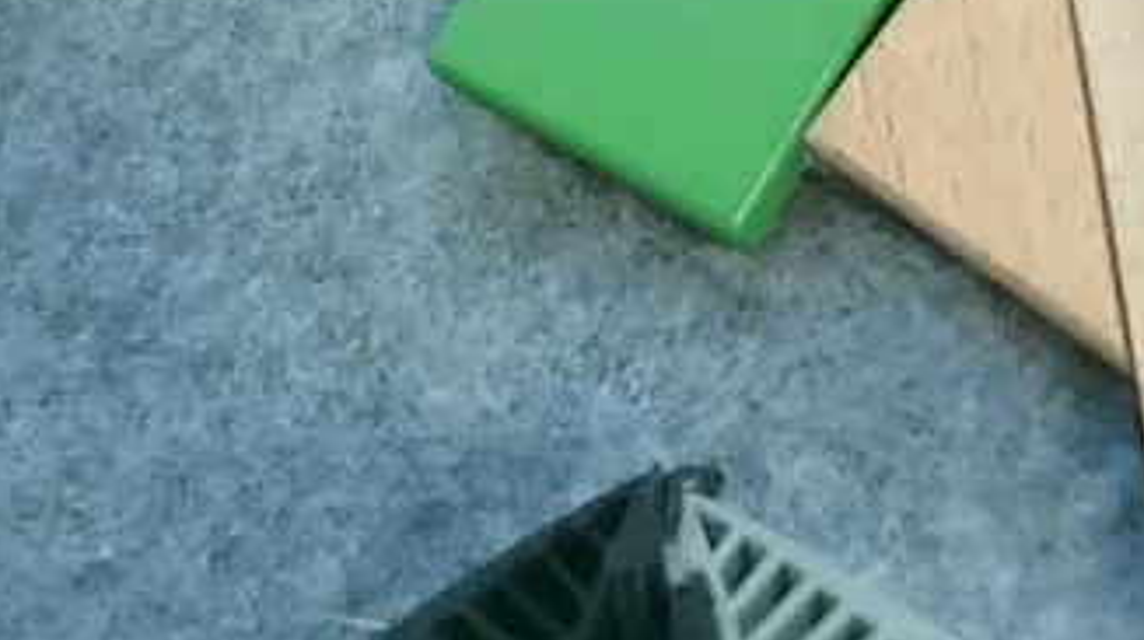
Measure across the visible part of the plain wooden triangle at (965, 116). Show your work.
True span: about 2.4 cm
Edge pixels: (809, 143), (1082, 97)
Span in the image = sqrt((1082 - 809)^2 + (143 - 97)^2) = 277 px
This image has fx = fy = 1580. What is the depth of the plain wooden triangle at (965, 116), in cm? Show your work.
Distance = focal length * true span / span in the image = 1580 * 2.4 / 277 = 13.7 cm
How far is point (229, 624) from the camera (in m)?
0.157
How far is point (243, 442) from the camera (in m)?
0.161
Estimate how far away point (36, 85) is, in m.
0.175
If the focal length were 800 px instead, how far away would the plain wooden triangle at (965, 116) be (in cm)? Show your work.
Distance = focal length * true span / span in the image = 800 * 2.4 / 277 = 6.9 cm
